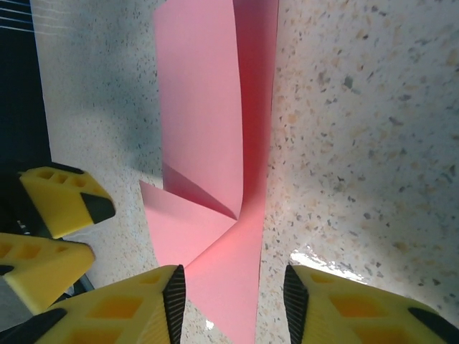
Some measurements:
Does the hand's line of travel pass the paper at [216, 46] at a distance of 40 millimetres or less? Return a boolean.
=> False
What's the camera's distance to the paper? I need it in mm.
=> 148 millimetres
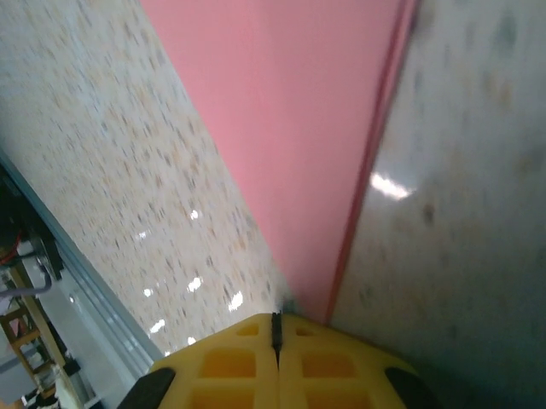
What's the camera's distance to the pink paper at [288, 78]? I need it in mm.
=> 62 millimetres
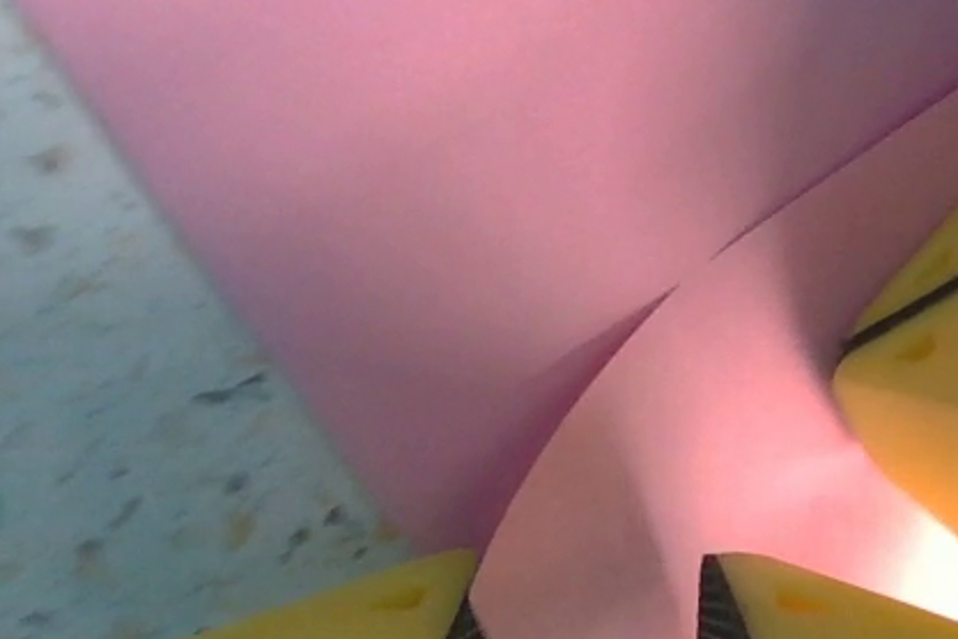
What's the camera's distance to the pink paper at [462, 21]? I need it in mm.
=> 87 millimetres
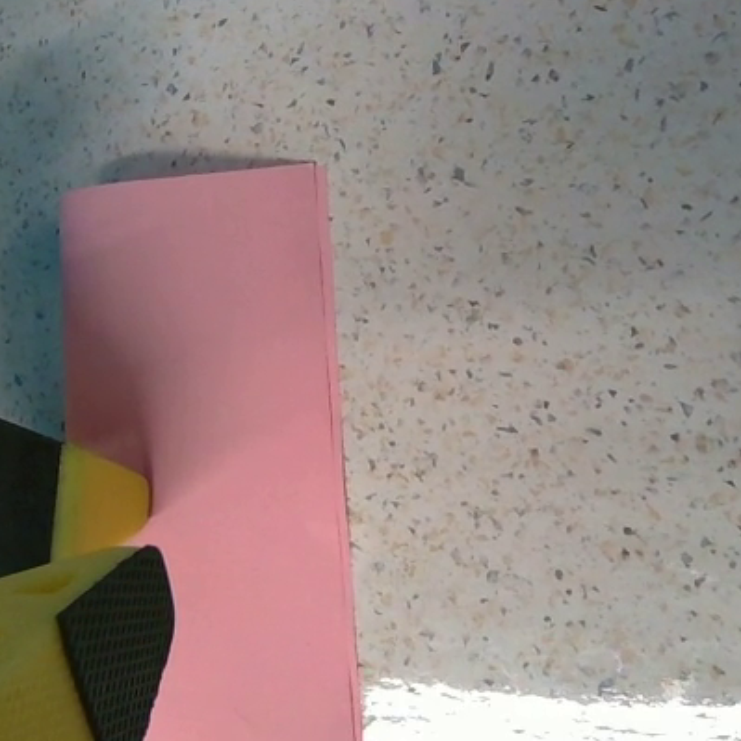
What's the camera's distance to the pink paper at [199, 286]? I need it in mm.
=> 232 millimetres
